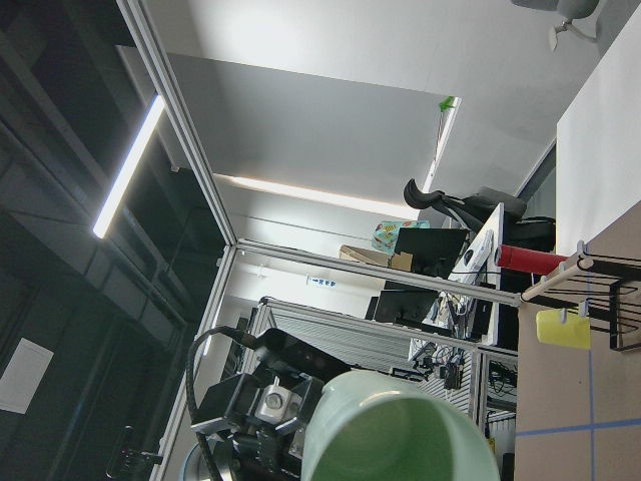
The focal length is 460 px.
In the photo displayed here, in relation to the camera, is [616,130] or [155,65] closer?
[155,65]

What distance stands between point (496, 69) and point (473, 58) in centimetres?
15.7

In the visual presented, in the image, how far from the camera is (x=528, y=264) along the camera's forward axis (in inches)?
48.34

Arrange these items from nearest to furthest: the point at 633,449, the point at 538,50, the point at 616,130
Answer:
the point at 633,449 → the point at 616,130 → the point at 538,50

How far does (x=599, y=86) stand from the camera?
1.354 metres

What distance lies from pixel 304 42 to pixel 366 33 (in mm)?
376

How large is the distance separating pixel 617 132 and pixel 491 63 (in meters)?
1.601

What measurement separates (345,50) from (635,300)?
2.290 metres

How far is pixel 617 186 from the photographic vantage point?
45.74 inches

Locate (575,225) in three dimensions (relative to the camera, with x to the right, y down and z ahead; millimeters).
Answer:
(756, -38, 1370)

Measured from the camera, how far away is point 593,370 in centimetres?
96.8

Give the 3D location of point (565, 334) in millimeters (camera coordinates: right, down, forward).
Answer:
(474, 185, 894)

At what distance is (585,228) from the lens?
130.7cm

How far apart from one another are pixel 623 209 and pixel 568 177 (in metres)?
0.394

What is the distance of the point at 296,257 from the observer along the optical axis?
163.4 cm

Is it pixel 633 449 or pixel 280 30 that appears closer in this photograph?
pixel 633 449

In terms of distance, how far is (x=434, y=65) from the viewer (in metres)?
2.709

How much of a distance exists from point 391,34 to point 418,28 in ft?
0.502

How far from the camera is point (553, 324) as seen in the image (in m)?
0.905

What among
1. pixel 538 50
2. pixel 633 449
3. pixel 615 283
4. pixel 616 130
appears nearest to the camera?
pixel 633 449

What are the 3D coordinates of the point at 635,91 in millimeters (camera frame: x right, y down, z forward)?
(788, -368, 1151)

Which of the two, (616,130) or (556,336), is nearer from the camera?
(556,336)

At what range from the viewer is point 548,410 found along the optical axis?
1150 millimetres
